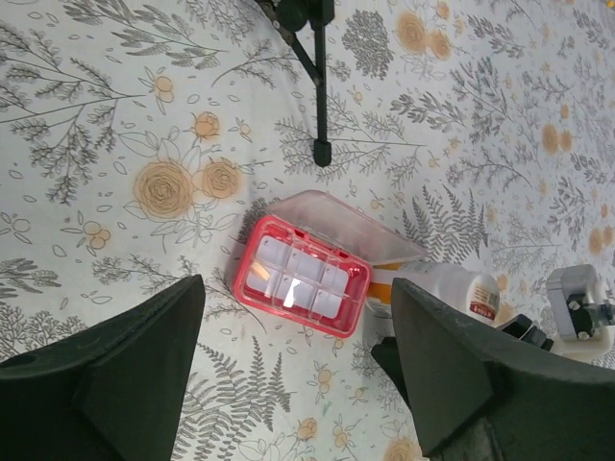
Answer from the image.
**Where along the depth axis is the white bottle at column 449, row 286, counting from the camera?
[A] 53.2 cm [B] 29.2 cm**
B

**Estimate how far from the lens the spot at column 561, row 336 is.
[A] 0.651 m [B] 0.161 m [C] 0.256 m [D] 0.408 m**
C

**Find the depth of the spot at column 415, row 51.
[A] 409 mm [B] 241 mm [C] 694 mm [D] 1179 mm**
A

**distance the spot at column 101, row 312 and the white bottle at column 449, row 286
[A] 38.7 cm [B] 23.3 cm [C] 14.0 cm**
B

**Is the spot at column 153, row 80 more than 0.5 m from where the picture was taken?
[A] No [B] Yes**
A

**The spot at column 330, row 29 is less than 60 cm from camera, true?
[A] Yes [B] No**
A

